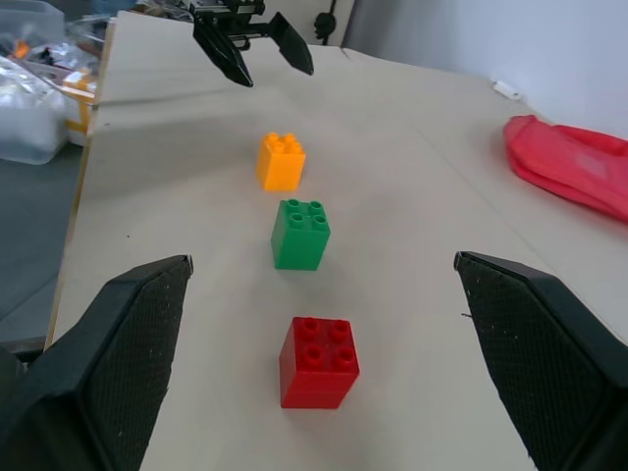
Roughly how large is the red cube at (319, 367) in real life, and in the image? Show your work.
Physical size ≈ 4.7 cm
Opposite edges: (319, 319), (319, 407)
Apparent size = 407 - 319 = 88 px
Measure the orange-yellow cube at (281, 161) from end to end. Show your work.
Physical size ≈ 4.5 cm
Opposite edges: (279, 191), (283, 138)
Apparent size = sqrt((283 - 279)^2 + (191 - 138)^2) = 53 px
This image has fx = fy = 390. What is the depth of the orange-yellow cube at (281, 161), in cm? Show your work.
Depth = focal length * physical size / apparent size = 390 * 4.5 / 53 = 33.1 cm
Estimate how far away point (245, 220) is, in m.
0.303
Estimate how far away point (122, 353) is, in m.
0.065
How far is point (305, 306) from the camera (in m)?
0.252
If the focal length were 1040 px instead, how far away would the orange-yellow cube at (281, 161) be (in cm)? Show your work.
Depth = focal length * physical size / apparent size = 1040 * 4.5 / 53 = 88.3 cm
